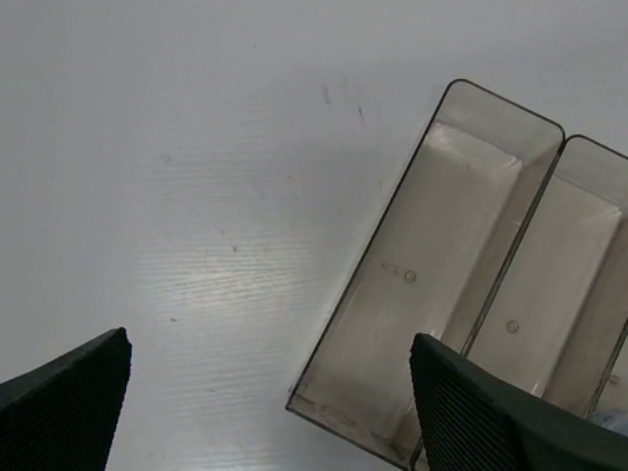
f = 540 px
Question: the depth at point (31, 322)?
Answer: 36.1 cm.

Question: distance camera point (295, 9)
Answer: 40.6 cm.

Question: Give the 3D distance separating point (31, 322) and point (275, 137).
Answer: 21.3 cm.

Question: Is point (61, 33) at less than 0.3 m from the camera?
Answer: No.

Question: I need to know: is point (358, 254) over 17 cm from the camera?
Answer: Yes.

